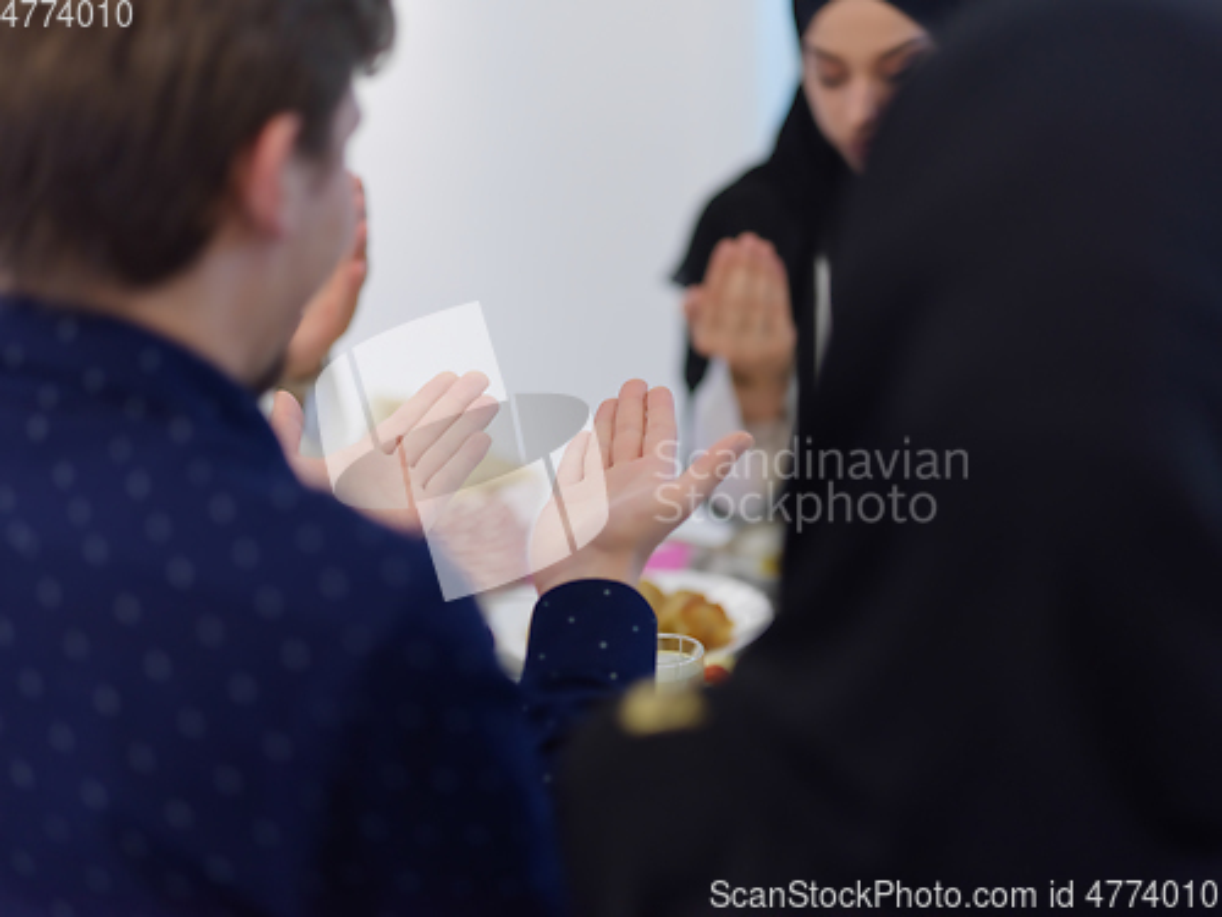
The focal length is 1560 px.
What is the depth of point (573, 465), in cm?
119.2
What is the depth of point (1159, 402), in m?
0.816
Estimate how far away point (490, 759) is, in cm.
85.5
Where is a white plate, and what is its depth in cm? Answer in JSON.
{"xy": [668, 580], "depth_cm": 151.8}
